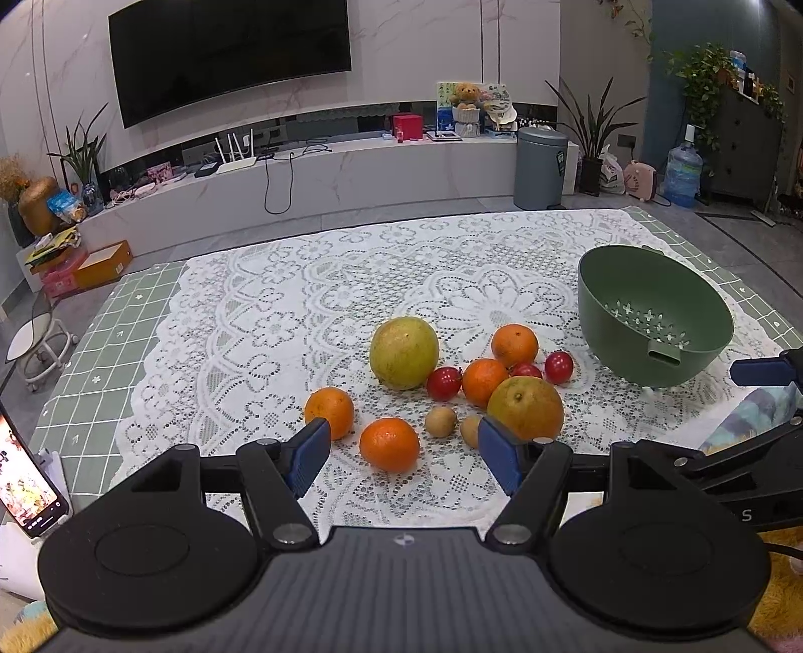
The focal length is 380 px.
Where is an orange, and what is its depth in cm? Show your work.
Position in the image: (389, 445)
Opposite edges: (359, 445), (419, 445)
Apparent span = 419 - 359 = 60 px
Physical span ~ 4.7 cm
Depth = focal length * physical span / apparent span = 380 * 4.7 / 60 = 29.8 cm
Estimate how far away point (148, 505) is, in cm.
5.9
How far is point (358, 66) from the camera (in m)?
1.530
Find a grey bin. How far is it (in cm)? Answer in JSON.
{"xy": [540, 169], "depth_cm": 157.7}
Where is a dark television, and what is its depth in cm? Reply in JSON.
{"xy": [229, 56], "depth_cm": 127.7}
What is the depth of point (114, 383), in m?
0.380
